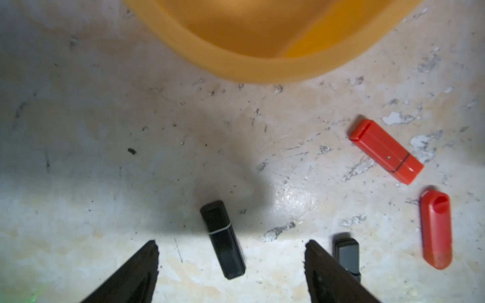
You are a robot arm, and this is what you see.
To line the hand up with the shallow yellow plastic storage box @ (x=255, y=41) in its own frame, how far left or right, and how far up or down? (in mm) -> Right: 12 mm and up: 98 mm
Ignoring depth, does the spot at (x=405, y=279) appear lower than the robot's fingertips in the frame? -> Yes
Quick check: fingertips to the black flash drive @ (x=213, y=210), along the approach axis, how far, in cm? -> 2.8 cm
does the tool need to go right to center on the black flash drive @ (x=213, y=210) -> No
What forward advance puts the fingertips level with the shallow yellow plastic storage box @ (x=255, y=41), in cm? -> 6.1 cm
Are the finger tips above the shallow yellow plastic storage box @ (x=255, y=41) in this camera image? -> No
